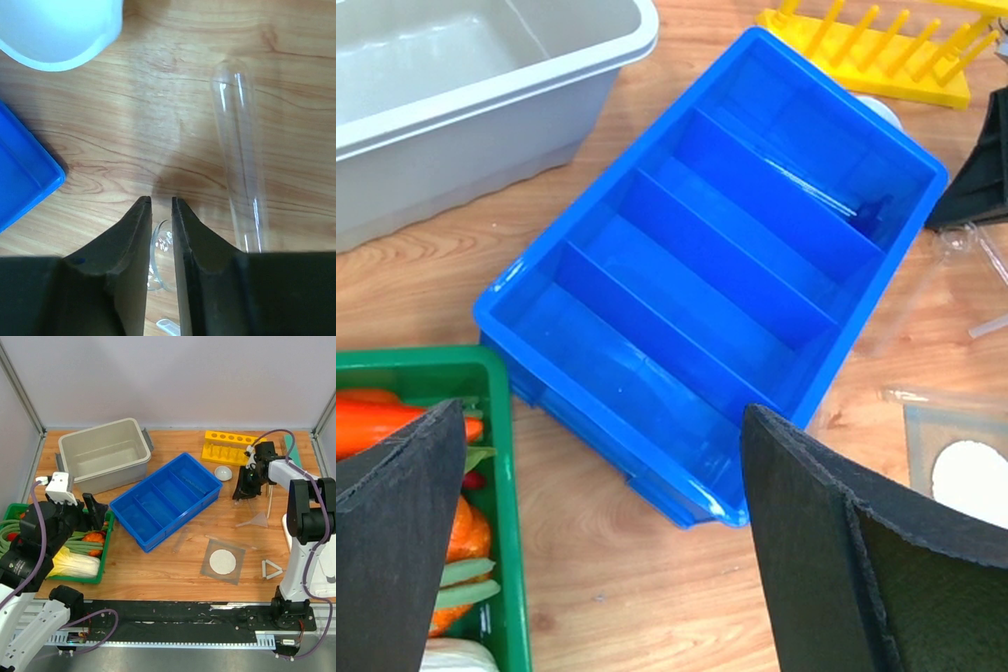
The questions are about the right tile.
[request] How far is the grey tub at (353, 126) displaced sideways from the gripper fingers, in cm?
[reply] Should be 12.4 cm left.
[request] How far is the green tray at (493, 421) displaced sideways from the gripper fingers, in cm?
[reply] Should be 6.4 cm left.
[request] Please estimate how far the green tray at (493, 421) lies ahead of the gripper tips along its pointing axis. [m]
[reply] 0.101 m in the pointing direction.
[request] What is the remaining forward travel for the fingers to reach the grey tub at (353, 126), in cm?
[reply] That'd be 18.7 cm.
